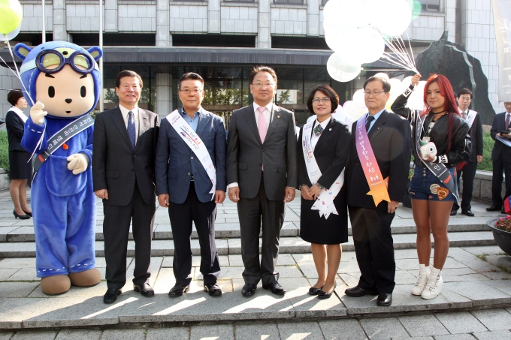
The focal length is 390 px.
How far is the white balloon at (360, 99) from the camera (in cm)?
613.3
